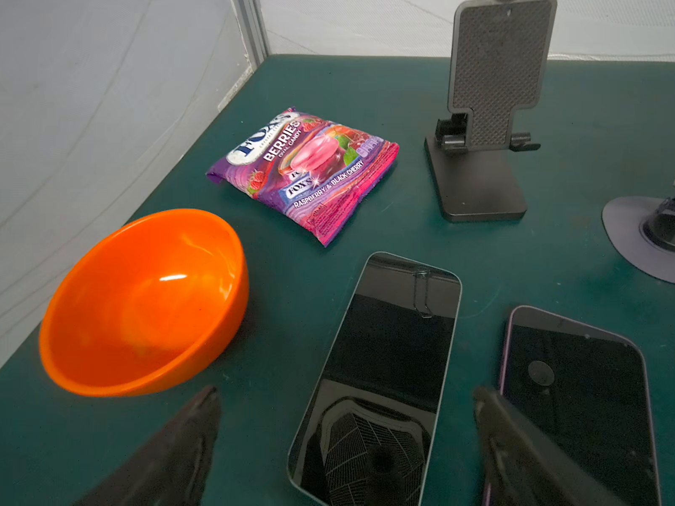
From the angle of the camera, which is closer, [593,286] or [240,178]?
[593,286]

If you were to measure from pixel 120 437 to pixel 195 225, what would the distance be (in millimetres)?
130

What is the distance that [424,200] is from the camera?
264mm

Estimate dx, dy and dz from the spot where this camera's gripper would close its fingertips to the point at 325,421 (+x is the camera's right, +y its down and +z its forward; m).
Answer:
(-0.008, 0.044, 0.073)

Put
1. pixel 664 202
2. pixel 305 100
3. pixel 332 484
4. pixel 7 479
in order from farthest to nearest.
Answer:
1. pixel 305 100
2. pixel 664 202
3. pixel 7 479
4. pixel 332 484

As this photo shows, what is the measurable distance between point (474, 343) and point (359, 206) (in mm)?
145

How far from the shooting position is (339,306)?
8.43 inches

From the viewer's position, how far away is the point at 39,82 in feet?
0.780

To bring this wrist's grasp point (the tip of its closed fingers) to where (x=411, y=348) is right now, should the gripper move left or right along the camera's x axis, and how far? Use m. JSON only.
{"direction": "right", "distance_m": 0.046}

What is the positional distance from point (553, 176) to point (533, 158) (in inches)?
1.12

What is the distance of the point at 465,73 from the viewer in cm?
20.8

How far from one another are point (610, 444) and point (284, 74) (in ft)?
1.700

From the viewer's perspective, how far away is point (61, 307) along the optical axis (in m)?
0.166

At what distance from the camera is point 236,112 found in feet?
1.287

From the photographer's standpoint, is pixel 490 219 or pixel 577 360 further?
pixel 490 219

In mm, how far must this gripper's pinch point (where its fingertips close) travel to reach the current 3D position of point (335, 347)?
96

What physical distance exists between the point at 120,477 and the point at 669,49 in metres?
0.646

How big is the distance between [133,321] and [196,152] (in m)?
0.228

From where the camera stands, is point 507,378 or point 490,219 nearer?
point 507,378

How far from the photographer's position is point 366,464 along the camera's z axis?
15.5 centimetres

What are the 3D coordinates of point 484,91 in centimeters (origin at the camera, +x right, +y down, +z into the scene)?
(11.3, -11.6, 21.2)

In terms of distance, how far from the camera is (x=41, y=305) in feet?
0.869

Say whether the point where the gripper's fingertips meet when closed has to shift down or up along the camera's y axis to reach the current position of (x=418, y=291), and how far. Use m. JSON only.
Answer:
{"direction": "up", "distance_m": 0.022}

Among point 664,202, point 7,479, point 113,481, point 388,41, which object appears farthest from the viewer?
point 388,41

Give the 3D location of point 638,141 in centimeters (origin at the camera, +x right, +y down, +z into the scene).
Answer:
(30.9, -10.7, 28.0)

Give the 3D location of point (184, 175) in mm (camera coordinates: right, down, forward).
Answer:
(-173, -82, 324)

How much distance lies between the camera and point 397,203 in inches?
10.47
